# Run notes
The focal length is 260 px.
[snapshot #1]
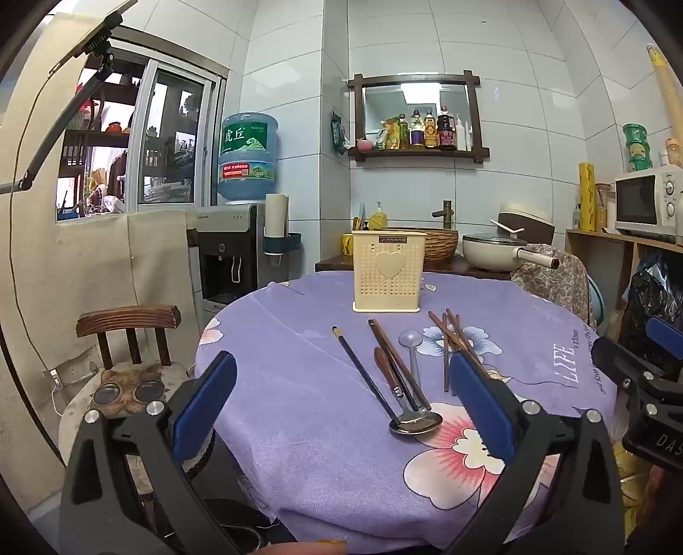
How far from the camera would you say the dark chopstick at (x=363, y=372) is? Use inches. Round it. I'd say 12 inches.
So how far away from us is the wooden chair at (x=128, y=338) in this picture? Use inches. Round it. 17 inches, roughly.
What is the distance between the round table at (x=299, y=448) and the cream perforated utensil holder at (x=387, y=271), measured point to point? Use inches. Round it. 14 inches or so.
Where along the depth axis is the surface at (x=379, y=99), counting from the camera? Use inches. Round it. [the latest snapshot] 51 inches, roughly.
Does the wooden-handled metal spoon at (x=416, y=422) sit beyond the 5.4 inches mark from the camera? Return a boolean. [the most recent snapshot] True
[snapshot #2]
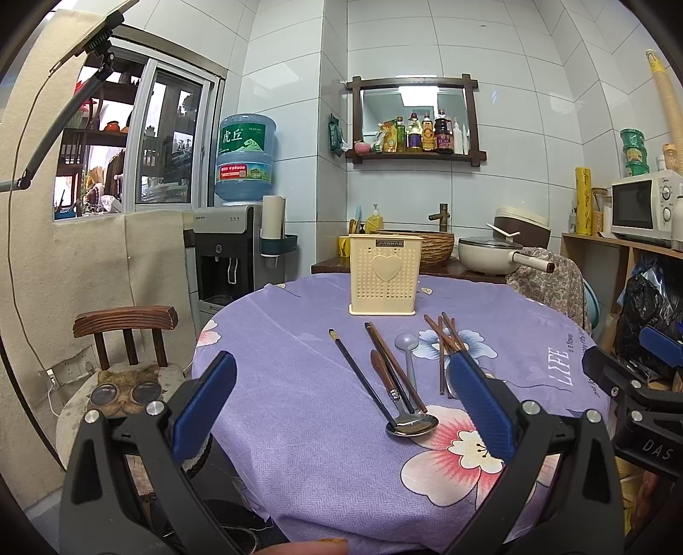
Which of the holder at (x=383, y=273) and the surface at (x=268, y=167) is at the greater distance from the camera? The surface at (x=268, y=167) is more distant.
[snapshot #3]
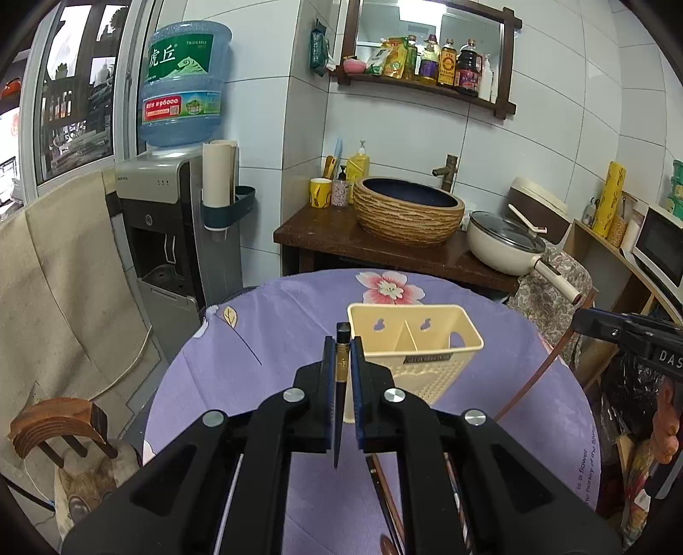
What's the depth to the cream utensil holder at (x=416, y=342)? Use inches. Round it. Around 12 inches.
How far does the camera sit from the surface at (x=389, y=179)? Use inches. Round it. That's 38 inches.
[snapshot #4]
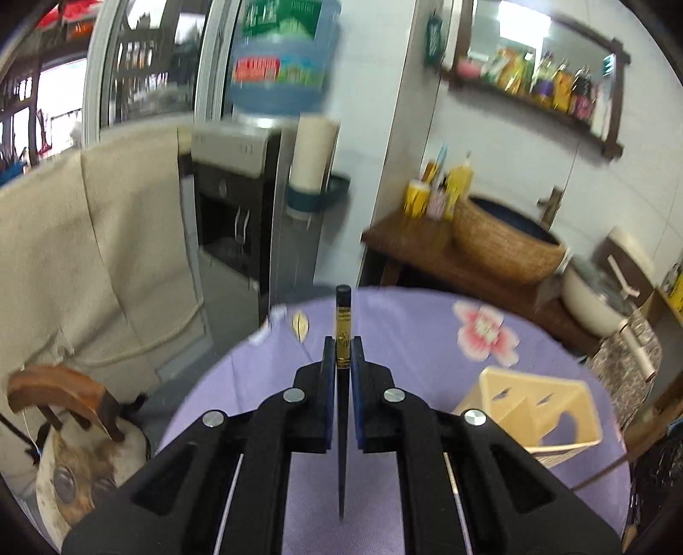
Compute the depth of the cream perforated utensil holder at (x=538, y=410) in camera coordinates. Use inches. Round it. I'd say 7 inches.
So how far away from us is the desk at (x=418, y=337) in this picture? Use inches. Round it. Around 16 inches.
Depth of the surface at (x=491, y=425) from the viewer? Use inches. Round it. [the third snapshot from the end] Approximately 3 inches.
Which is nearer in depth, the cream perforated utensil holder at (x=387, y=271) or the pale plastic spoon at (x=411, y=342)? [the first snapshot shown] That would be the pale plastic spoon.
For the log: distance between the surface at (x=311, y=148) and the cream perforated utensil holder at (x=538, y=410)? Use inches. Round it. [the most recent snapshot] roughly 23 inches
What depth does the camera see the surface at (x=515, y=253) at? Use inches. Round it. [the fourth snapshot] I'd say 21 inches.
